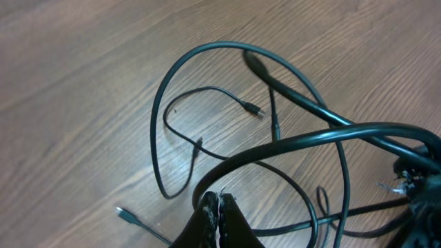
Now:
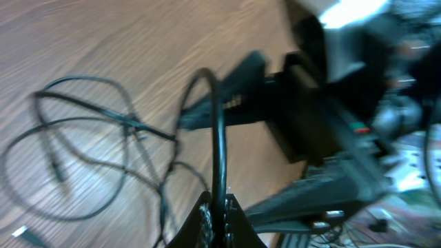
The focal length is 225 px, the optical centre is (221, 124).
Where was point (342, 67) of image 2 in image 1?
out of view
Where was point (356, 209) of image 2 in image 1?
on the gripper
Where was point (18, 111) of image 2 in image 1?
[149, 96]
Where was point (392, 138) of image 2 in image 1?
moved
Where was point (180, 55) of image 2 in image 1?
[286, 57]
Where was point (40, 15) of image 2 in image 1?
[174, 19]
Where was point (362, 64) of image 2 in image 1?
moved
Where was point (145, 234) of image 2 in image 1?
hidden
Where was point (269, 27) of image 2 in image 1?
[394, 28]
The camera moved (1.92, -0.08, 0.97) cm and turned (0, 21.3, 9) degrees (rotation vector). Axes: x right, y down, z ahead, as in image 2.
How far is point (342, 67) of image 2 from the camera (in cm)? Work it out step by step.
In image 1: out of view, so can't triangulate
Depth ~ 10.7 cm
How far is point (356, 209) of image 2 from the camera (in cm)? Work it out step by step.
In image 1: it moves with the camera, so can't triangulate
Depth ~ 10.6 cm
